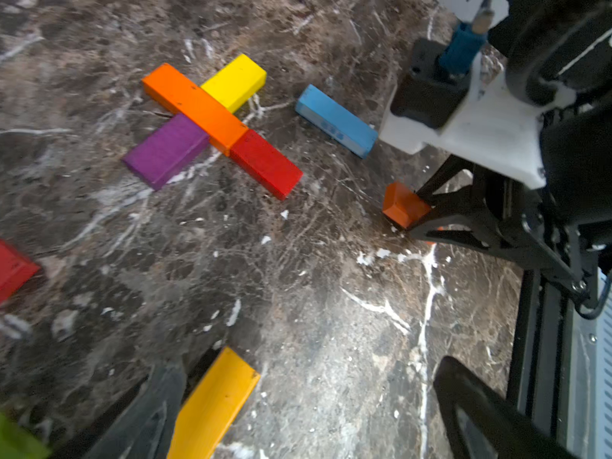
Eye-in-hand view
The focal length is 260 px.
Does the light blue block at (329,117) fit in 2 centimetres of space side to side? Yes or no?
no
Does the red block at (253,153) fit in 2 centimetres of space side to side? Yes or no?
no
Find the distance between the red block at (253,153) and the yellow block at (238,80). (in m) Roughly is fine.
0.07 metres
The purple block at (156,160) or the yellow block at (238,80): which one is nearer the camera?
the purple block
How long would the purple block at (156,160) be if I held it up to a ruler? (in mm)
59 millimetres
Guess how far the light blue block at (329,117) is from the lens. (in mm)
261 millimetres
